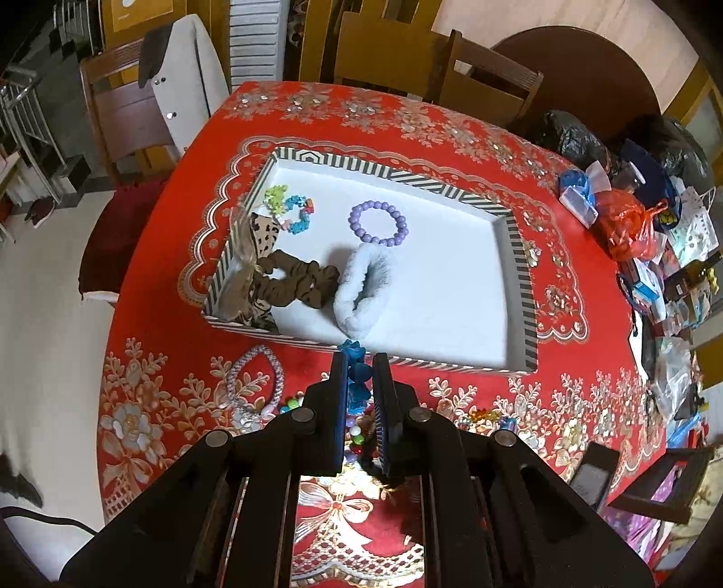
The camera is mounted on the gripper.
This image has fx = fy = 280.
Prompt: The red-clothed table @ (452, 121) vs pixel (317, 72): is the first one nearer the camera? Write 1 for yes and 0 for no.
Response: 1

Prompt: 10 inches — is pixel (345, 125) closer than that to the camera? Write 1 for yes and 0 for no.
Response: 0

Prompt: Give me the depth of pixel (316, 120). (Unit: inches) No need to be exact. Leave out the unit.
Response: 16

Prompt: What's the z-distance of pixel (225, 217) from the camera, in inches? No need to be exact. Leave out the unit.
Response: 11

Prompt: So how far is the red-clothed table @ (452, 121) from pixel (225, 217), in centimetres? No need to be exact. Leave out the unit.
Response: 50

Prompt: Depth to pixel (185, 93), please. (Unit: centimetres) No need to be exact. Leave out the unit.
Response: 50

